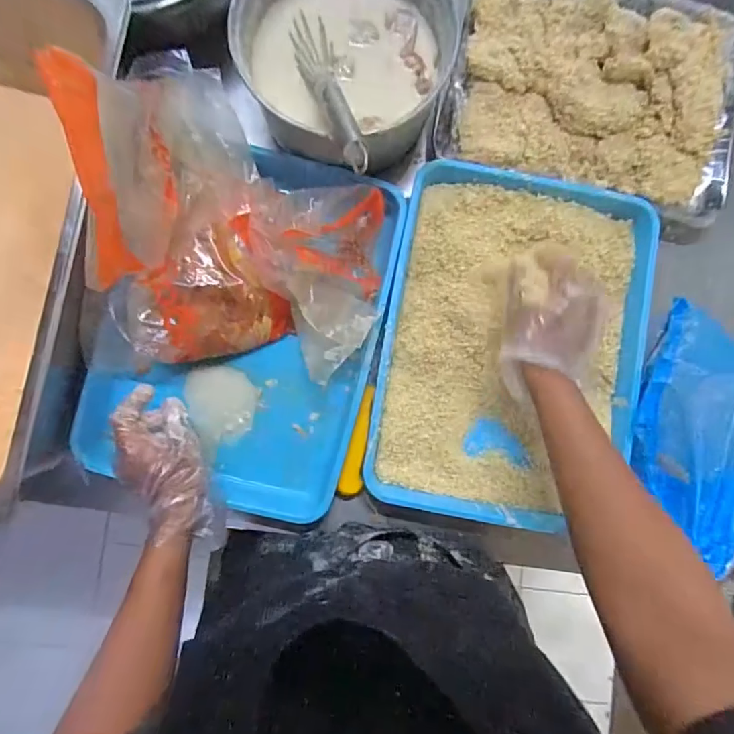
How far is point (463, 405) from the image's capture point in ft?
1.93

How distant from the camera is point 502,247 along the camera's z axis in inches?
23.24

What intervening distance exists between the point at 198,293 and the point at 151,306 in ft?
0.16

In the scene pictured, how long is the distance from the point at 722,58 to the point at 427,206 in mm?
417

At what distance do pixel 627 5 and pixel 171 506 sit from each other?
0.79 metres

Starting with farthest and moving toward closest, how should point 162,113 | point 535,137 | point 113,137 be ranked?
1. point 535,137
2. point 162,113
3. point 113,137

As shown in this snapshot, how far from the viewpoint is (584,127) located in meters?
0.59

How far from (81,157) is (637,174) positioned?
1.972 feet

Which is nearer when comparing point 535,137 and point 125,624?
point 125,624

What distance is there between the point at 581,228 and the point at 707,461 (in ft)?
0.99

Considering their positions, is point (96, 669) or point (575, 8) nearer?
point (96, 669)

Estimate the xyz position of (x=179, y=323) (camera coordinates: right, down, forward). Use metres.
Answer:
(-0.203, -0.047, 0.522)

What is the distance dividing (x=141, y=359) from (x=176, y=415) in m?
0.12

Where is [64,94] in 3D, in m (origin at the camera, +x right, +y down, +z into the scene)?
(-0.216, -0.195, 0.344)

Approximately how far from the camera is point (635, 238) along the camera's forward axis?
60.3cm

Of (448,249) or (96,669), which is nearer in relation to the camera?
(96,669)

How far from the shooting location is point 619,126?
1.943 feet

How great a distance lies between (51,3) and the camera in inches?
20.58

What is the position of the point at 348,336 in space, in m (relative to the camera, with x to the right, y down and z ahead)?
(-0.020, -0.033, 0.520)

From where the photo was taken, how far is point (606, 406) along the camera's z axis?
58.9cm

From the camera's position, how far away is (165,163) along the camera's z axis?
0.46m

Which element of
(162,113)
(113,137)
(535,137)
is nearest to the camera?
(113,137)

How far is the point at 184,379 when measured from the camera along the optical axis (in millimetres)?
602
